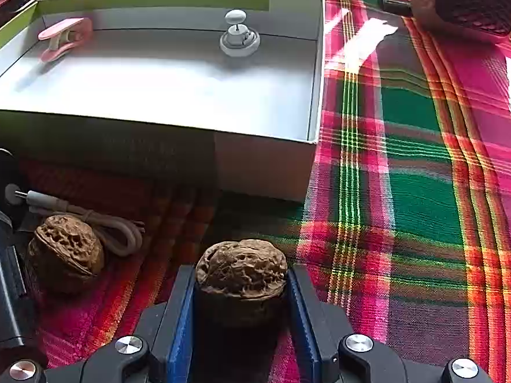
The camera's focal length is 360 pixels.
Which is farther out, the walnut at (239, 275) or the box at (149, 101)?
The box

